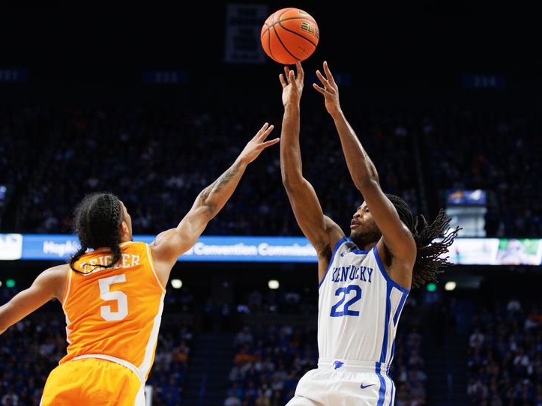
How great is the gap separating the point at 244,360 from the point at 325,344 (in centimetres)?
1622

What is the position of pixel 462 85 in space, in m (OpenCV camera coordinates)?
(6.94, -4.27, 27.77)

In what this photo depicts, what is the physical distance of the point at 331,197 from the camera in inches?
907

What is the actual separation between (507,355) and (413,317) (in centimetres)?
367

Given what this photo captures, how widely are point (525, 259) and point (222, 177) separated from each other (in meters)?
17.2

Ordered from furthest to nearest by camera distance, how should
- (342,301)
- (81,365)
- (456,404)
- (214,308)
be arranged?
(214,308), (456,404), (342,301), (81,365)

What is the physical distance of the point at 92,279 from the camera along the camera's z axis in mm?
3907

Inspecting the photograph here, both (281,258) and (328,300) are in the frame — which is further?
(281,258)

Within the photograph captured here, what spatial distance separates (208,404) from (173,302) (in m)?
5.08

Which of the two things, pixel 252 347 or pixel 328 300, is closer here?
pixel 328 300

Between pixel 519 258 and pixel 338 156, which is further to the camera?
pixel 338 156

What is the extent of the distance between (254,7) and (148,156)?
255 inches

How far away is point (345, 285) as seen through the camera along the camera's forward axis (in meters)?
4.42

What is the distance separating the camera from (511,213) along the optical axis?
2230cm

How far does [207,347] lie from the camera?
852 inches

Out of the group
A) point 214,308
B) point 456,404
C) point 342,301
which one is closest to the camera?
point 342,301

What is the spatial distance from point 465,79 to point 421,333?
10500mm

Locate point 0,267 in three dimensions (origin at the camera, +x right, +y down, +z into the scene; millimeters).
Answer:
(-7956, 1884, 22503)

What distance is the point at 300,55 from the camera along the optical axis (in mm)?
5924

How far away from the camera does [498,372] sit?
19.3 m

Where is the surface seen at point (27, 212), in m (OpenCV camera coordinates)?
(-7.30, 0.28, 22.95)

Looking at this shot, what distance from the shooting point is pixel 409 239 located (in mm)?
4274

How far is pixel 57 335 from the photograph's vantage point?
21123 millimetres
